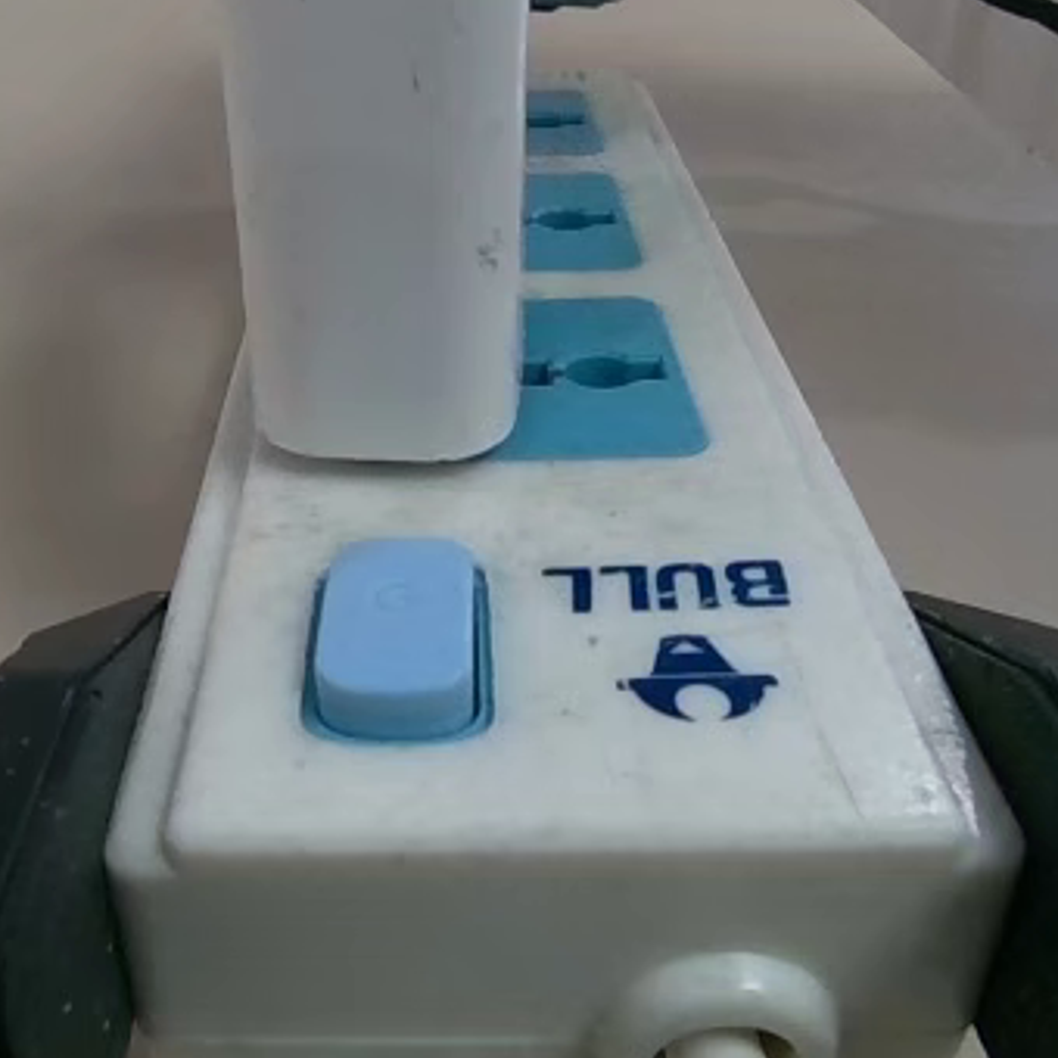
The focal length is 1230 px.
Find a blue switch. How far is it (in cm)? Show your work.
Position in the image: (393, 639)
Opposite edges: (309, 641), (480, 641)
Size in the image = 480 − 309 = 171 px
Actual size ≈ 1.2 cm
Distance = focal length × actual size ÷ size in the image = 1230 × 1.2 ÷ 171 = 8.6 cm
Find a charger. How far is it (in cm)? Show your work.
Position in the image: (374, 135)
Opposite edges: (228, 129), (524, 129)
Size in the image = 524 − 228 = 296 px
Actual size ≈ 2.2 cm
Distance = focal length × actual size ÷ size in the image = 1230 × 2.2 ÷ 296 = 9.1 cm
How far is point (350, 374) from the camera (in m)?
0.099
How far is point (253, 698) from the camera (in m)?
0.084
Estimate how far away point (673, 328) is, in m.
0.129
